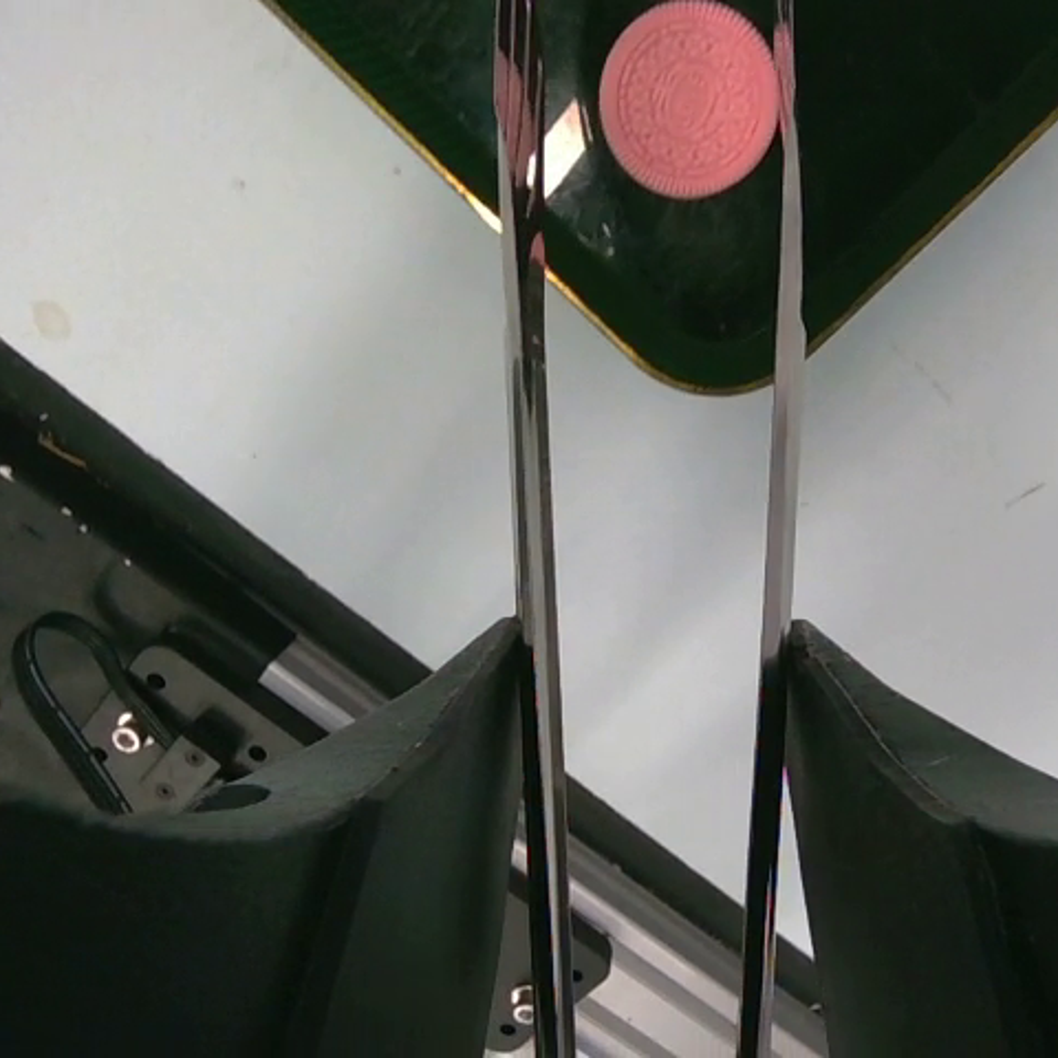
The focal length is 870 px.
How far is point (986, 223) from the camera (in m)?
0.228
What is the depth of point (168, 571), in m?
0.283
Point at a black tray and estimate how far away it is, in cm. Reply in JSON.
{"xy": [922, 93], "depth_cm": 21.4}
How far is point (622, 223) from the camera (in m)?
0.230
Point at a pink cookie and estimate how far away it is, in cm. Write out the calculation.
Pixel: (686, 78)
Opposite edges: (600, 99), (776, 99)
Span in pixels = 776 - 600 = 176 px
True span ≈ 4.3 cm
Depth = focal length · true span / span in pixels = 870 · 4.3 / 176 = 21.3 cm
